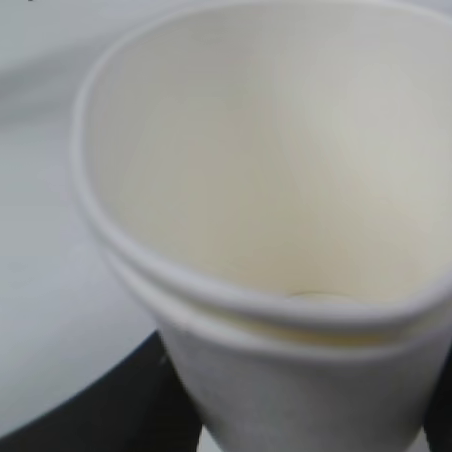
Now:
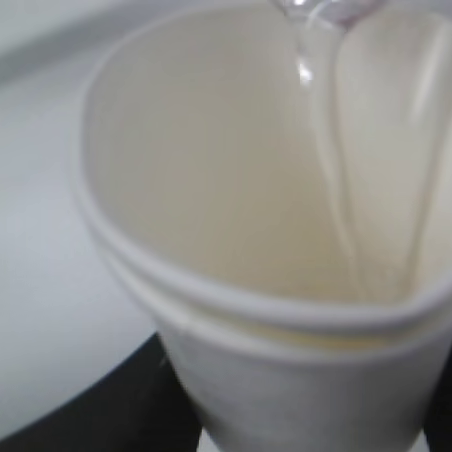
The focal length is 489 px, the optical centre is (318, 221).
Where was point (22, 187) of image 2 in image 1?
out of view
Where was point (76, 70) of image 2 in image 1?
out of view
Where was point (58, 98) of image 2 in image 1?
out of view
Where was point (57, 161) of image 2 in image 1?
out of view
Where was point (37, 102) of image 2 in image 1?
out of view
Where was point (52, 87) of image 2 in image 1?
out of view
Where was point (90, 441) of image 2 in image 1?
on the gripper
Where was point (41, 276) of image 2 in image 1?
out of view
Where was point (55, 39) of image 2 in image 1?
out of view
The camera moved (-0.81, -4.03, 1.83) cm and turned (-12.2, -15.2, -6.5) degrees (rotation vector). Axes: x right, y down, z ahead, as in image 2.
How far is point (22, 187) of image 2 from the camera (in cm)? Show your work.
Match in image 1: out of view, so can't triangulate
Depth ≈ 29.1 cm
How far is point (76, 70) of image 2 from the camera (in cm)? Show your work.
Match in image 1: out of view, so can't triangulate
Depth ≈ 35.5 cm
